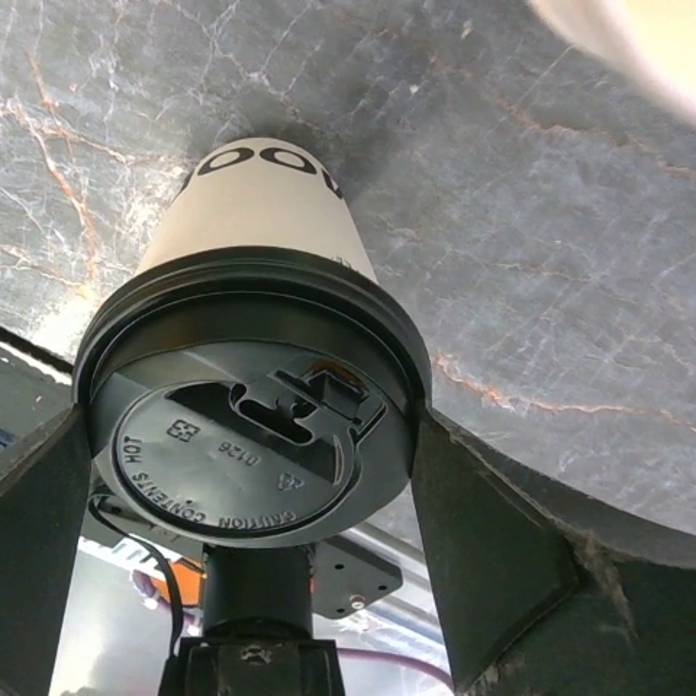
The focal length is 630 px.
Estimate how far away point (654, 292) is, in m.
0.274
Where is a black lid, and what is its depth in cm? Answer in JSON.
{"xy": [250, 376], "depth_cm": 12.8}
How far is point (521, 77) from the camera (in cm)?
21.8
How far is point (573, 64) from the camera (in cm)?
21.5
